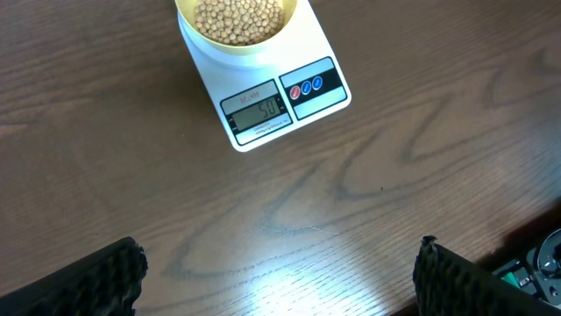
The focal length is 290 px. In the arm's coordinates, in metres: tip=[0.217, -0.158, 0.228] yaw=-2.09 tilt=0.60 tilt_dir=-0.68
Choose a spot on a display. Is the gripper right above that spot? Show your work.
Display: at (264, 110)
Going straight down, the gripper lands at: (259, 215)
Error right in the picture ≈ 0.002 m
Error up in the picture ≈ 0.117 m
Picture right, in the arm's axes = (cos(yaw), sin(yaw)) = (cos(-2.09), sin(-2.09)) = (-0.496, -0.868)
Picture up, in the arm's axes = (-sin(yaw), cos(yaw)) = (0.868, -0.496)
Move = error right × picture right + error up × picture up = 0.002 × (-0.496, -0.868) + 0.117 × (0.868, -0.496) = (0.101, -0.060) m
New position = tip + move = (0.217, -0.158) + (0.101, -0.060) = (0.318, -0.218) m
Distance to move = √(0.101² + (-0.060)²) = 0.117 m
Lined up (within 0.02 m)? 0.117 ≥ 0.02, so no
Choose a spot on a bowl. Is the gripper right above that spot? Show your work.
Bowl: at (186, 12)
Going straight down, the gripper lands at: (259, 215)
Error right in the picture ≈ -0.076 m
Error up in the picture ≈ 0.191 m
Picture right, in the arm's axes = (cos(yaw), sin(yaw)) = (cos(-2.09), sin(-2.09)) = (-0.496, -0.868)
Picture up, in the arm's axes = (-sin(yaw), cos(yaw)) = (0.868, -0.496)
Move = error right × picture right + error up × picture up = -0.076 × (-0.496, -0.868) + 0.191 × (0.868, -0.496) = (0.203, -0.029) m
New position = tip + move = (0.217, -0.158) + (0.203, -0.029) = (0.420, -0.187) m
Distance to move = √(0.203² + (-0.029)²) = 0.205 m
Lined up (within 0.02 m)? 0.205 ≥ 0.02, so no
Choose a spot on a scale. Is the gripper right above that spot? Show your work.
Scale: at (277, 88)
Going straight down, the gripper lands at: (259, 215)
Error right in the picture ≈ 0.016 m
Error up in the picture ≈ 0.143 m
Picture right, in the arm's axes = (cos(yaw), sin(yaw)) = (cos(-2.09), sin(-2.09)) = (-0.496, -0.868)
Picture up, in the arm's axes = (-sin(yaw), cos(yaw)) = (0.868, -0.496)
Move = error right × picture right + error up × picture up = 0.016 × (-0.496, -0.868) + 0.143 × (0.868, -0.496) = (0.116, -0.085) m
New position = tip + move = (0.217, -0.158) + (0.116, -0.085) = (0.333, -0.243) m
Distance to move = √(0.116² + (-0.085)²) = 0.144 m
Lined up (within 0.02 m)? 0.144 ≥ 0.02, so no
